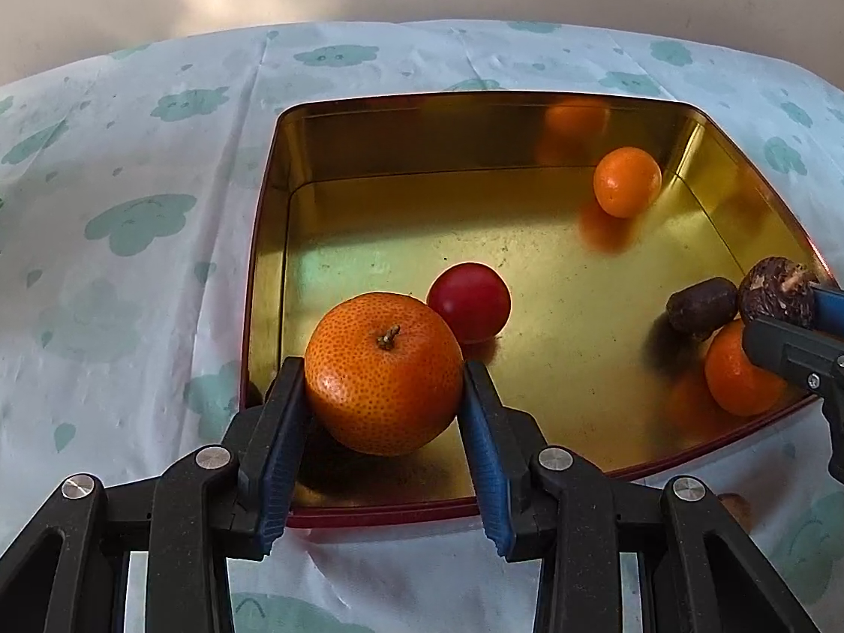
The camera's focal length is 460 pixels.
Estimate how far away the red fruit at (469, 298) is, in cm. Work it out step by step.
Physical size ≈ 3.1 cm
Edges: (446, 269), (498, 333)
Size in the image = √((498 - 446)² + (333 - 269)²) = 82 px
Distance from the camera = focal length × physical size / size in the image = 460 × 3.1 / 82 = 17.4 cm
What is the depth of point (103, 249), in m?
0.216
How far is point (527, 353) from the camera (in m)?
0.173
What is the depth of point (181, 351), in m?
0.176
